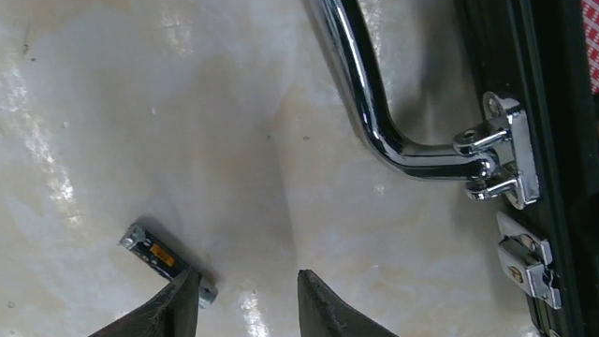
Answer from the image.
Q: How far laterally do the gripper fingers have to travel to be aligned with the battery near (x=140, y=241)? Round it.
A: left by 4 cm
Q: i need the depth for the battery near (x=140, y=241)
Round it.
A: approximately 15 cm
